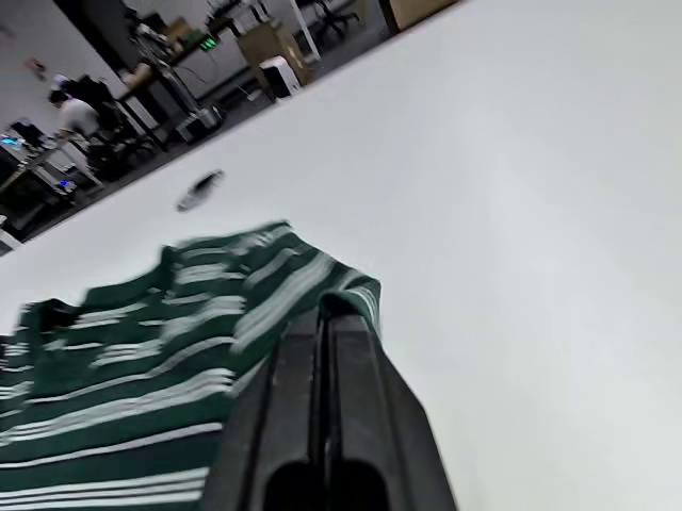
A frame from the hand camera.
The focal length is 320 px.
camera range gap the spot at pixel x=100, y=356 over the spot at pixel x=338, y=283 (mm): 64
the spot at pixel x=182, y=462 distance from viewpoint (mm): 132
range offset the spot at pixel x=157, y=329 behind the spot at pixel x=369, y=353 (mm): 141
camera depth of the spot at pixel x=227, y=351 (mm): 159
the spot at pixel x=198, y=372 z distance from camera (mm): 161
